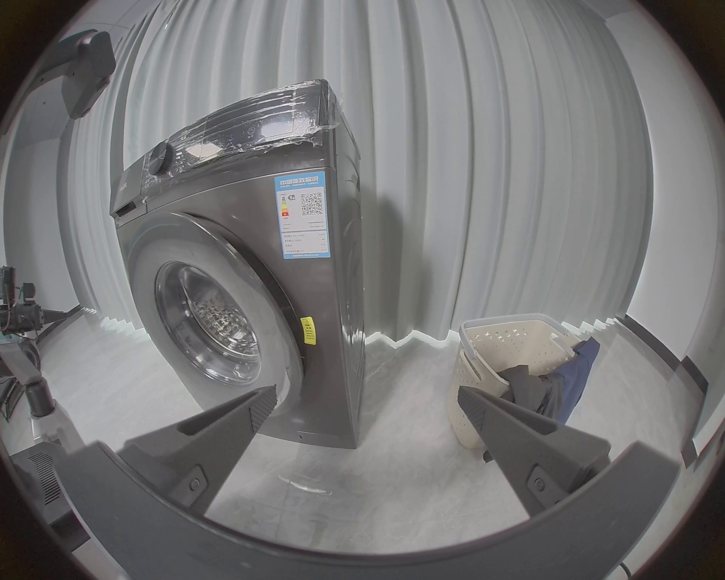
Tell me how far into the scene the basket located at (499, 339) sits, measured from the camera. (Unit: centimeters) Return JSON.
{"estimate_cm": 56.9}
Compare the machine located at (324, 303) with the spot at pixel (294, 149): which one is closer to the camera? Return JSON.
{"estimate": "spot at pixel (294, 149)"}
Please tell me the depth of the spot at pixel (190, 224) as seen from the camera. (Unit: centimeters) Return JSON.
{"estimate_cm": 20.4}
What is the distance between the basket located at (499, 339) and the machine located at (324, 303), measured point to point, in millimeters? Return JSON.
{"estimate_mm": 604}
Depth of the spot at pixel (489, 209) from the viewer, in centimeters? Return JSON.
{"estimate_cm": 70.0}
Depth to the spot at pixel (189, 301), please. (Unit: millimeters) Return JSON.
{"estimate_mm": 393}
